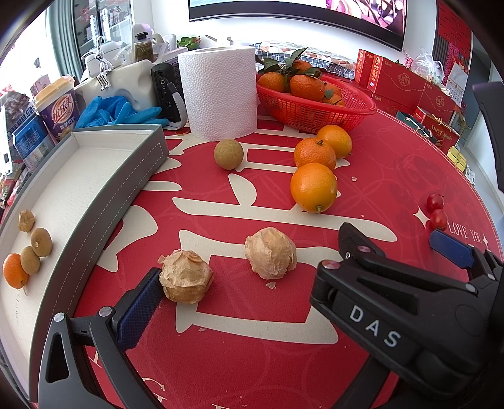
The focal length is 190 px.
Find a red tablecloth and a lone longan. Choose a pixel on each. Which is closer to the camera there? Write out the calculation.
Red tablecloth: at (252, 362), depth ≈ 8.4 cm
Lone longan: at (228, 154), depth ≈ 15.3 cm
Compare the depths: 8.4 < 15.3
Closer: red tablecloth
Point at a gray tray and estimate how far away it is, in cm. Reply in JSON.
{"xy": [94, 201], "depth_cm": 10.2}
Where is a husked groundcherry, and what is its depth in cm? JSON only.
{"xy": [186, 277], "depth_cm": 9.1}
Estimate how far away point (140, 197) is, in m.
0.151
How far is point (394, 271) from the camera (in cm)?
6.1
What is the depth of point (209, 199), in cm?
15.0
